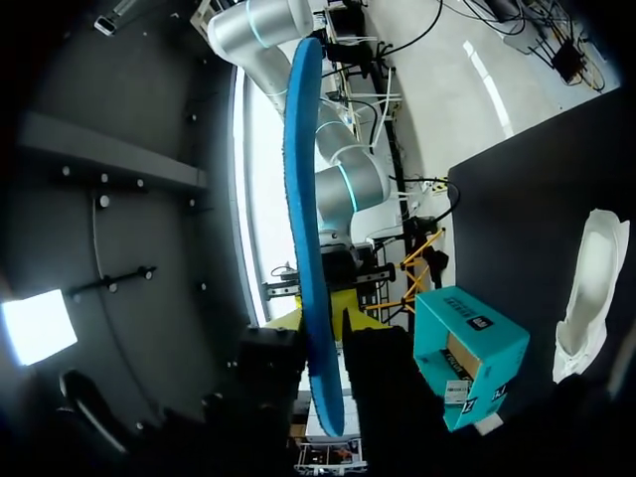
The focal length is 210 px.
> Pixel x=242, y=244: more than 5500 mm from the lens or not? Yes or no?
No.
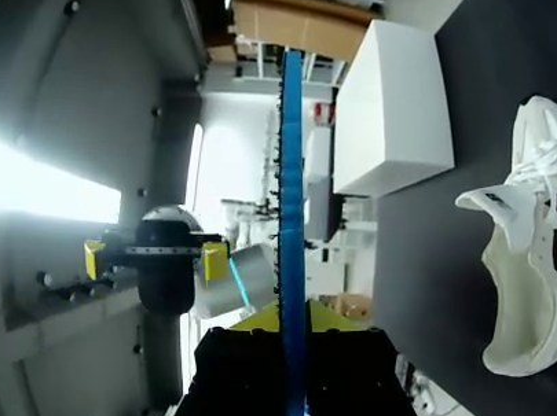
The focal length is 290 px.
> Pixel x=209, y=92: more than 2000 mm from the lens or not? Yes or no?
Yes.
